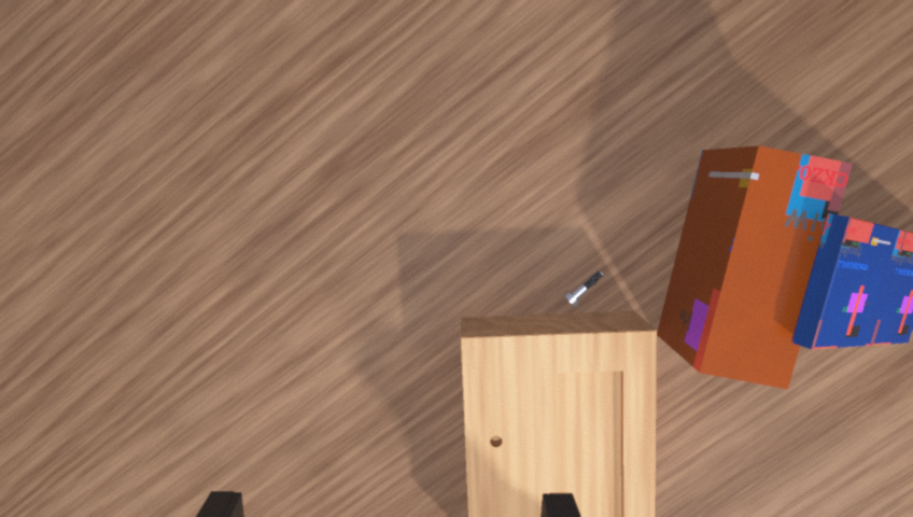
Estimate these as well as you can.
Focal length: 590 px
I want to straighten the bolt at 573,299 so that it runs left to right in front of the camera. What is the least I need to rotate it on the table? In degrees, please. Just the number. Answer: 43
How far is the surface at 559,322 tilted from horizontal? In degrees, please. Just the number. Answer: 90
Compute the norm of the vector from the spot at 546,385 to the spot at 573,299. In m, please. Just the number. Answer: 0.05
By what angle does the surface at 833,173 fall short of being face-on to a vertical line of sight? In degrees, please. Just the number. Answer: 0
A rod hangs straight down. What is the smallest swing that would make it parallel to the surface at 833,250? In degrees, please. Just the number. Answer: 37
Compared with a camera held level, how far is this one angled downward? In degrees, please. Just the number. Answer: 81
